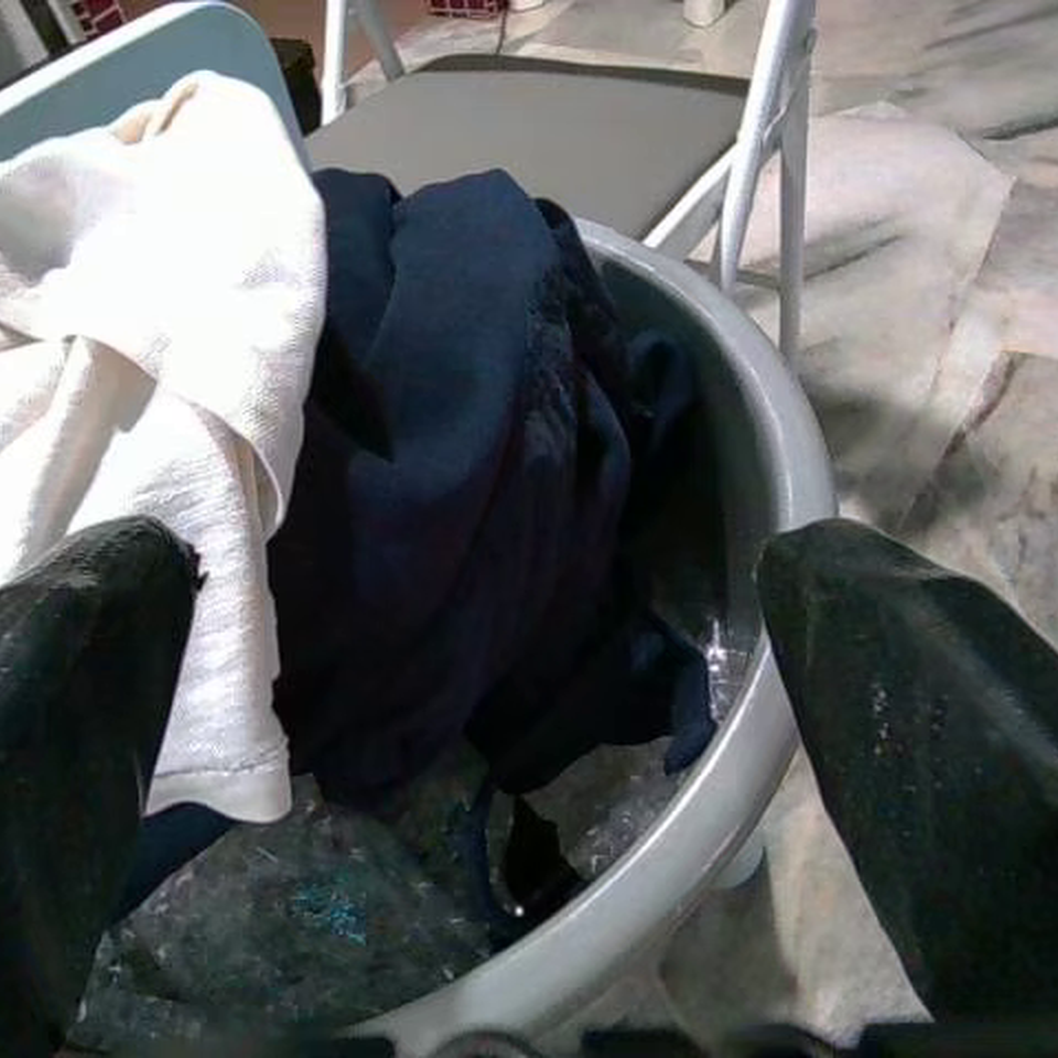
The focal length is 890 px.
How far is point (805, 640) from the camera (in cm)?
9.2
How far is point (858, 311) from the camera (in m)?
1.043
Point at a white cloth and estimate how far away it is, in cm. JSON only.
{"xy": [65, 342], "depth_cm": 15.6}
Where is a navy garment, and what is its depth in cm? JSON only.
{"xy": [450, 574], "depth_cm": 17.9}
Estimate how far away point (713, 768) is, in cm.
17.3
